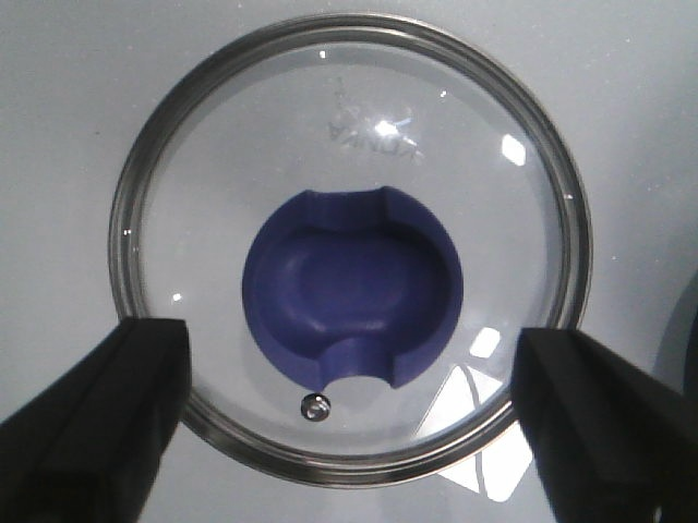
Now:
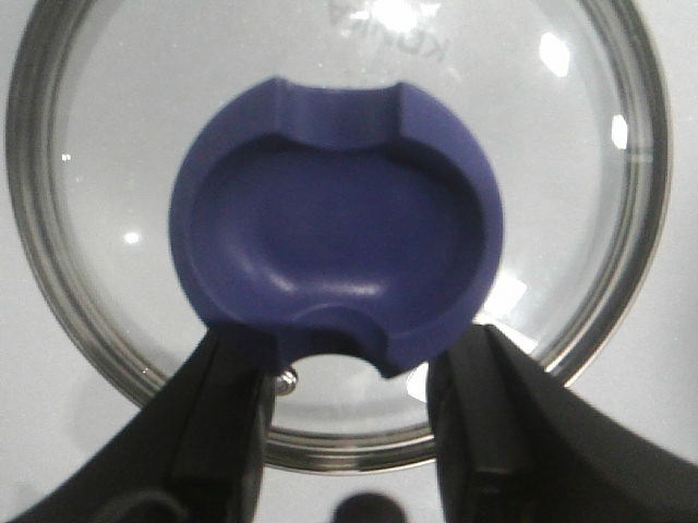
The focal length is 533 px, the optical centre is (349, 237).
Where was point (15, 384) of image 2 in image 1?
[74, 330]
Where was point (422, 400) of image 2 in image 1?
hidden
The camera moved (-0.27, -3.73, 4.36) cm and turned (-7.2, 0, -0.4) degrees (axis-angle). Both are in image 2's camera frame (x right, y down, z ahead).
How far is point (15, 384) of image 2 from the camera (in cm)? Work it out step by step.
Match in image 1: (74, 330)
Lens distortion: small
With the camera's turn undone = (74, 330) rotated by (7.2, 0, 0.4) degrees = (77, 260)
Shift in y = 260 - 384 = -124 px
Pixels from centre = 260 - 237 = 23 px
Depth = (focal length * move down - pixels from centre * move ahead) / shift = (533 * (-3.73) - 23 * 4.36) / (-124) = (-1988.09 - 100.28) / (-124) = -2088.37 / (-124) = 16.8 cm
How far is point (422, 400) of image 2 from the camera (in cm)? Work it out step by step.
Match in image 1: hidden, so can't triangulate
Estimated depth: about 16.9 cm
